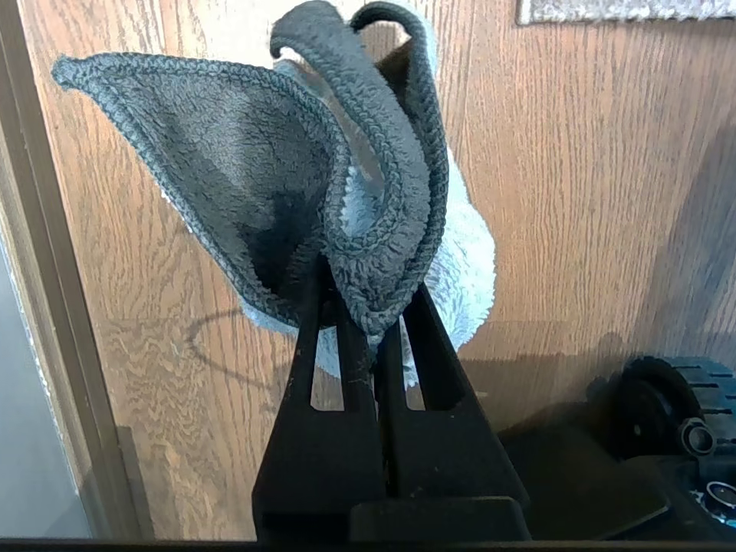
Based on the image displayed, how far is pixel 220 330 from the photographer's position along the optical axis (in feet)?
1.683

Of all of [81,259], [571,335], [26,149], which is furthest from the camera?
[571,335]

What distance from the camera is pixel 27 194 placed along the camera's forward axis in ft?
1.283

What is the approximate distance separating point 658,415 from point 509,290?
17.1cm

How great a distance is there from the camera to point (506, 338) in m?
0.544

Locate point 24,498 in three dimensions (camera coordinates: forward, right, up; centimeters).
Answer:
(41.2, -30.5, -19.8)

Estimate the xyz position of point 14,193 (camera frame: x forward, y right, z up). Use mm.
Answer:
(378, -286, 67)

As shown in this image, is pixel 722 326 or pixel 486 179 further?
pixel 722 326

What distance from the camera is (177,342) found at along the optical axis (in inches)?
20.27

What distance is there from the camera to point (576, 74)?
44.0cm

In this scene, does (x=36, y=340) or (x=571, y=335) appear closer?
(x=36, y=340)

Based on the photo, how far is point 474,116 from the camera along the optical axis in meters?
0.448

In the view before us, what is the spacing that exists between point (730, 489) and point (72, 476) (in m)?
0.572

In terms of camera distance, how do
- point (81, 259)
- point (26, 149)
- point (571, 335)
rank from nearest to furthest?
point (26, 149), point (81, 259), point (571, 335)

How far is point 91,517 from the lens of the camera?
51.5 centimetres

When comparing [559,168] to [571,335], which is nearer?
[559,168]

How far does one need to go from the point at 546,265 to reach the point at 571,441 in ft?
0.557

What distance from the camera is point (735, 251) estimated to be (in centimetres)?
51.8

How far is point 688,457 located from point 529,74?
325mm

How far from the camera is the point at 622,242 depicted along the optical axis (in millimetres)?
507

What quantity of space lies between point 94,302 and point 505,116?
433mm

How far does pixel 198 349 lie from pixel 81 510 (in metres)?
0.214

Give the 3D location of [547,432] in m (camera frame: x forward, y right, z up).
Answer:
(0.571, 0.197, -0.173)
